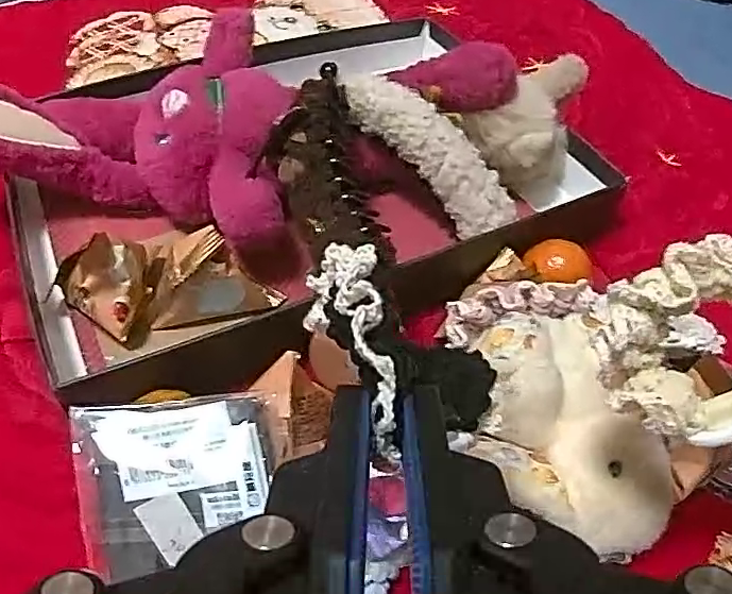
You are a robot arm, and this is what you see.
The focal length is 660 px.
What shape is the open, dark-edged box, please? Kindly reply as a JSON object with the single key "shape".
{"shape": "rectangular"}
Find the distance between the magenta plush rabbit at <187, 139> and the camera. In m, please. Answer in a sentence.
The magenta plush rabbit at <187, 139> lies at roughly 0.306 m from the camera.
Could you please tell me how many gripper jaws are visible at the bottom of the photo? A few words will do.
Two gripper jaws
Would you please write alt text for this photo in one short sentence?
A gripper holds a dark fuzzy item with white crochet trim above plush toys and an open box on red fabric.
